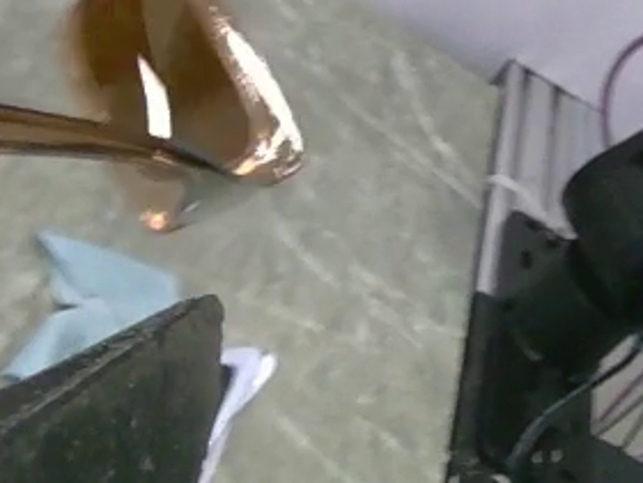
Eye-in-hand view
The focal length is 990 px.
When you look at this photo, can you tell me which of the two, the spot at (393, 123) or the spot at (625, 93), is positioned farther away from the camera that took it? the spot at (625, 93)
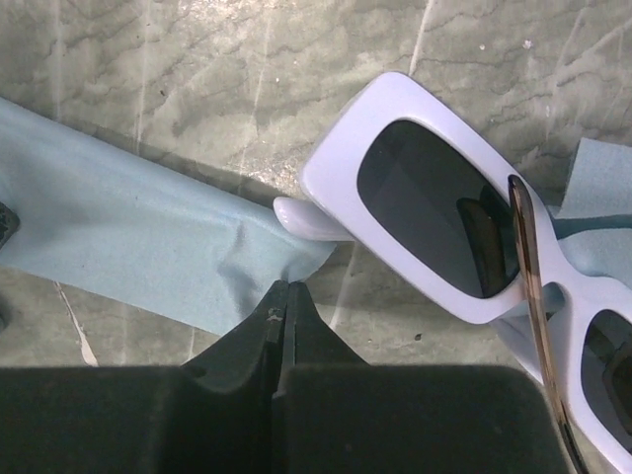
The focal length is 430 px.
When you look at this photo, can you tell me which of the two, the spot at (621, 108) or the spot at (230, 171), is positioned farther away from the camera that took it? the spot at (230, 171)
